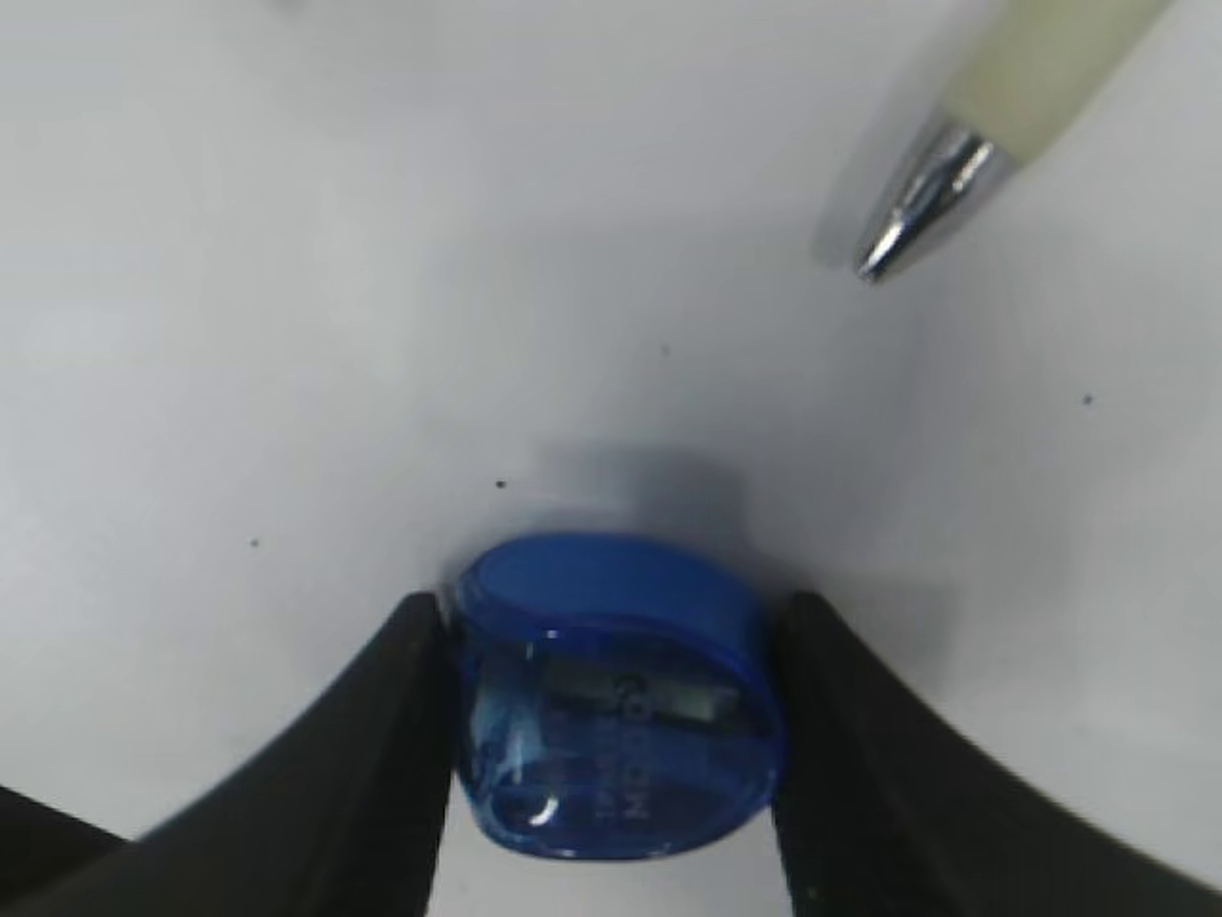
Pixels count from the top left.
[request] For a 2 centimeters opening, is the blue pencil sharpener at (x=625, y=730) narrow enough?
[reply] No.
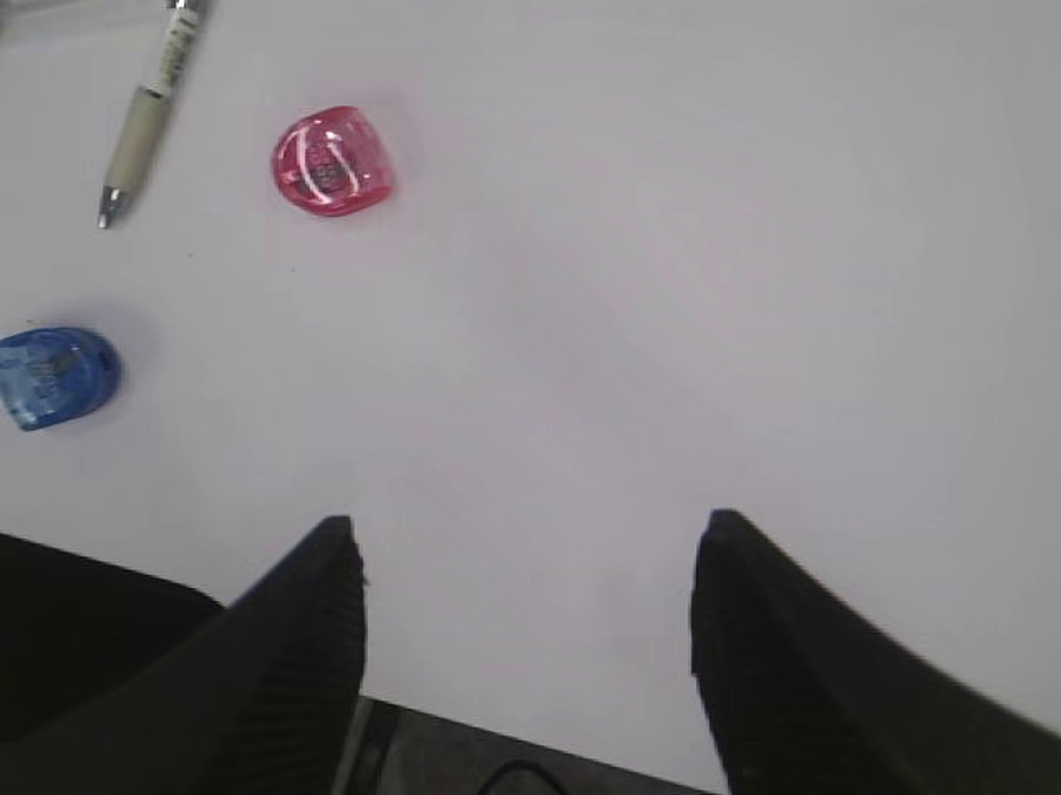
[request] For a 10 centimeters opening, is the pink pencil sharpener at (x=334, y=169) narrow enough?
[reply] Yes.
